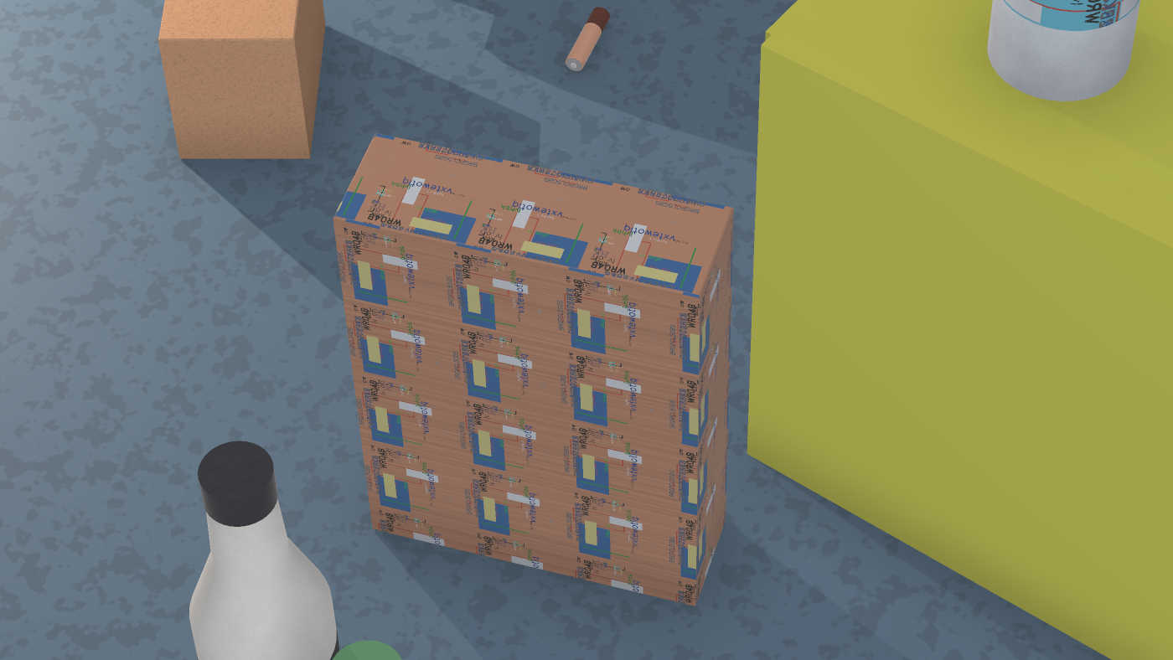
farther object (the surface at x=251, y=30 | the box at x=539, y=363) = surface at x=251, y=30
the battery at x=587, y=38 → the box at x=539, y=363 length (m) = 0.4
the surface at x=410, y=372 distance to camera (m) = 1.3
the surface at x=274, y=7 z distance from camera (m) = 1.5
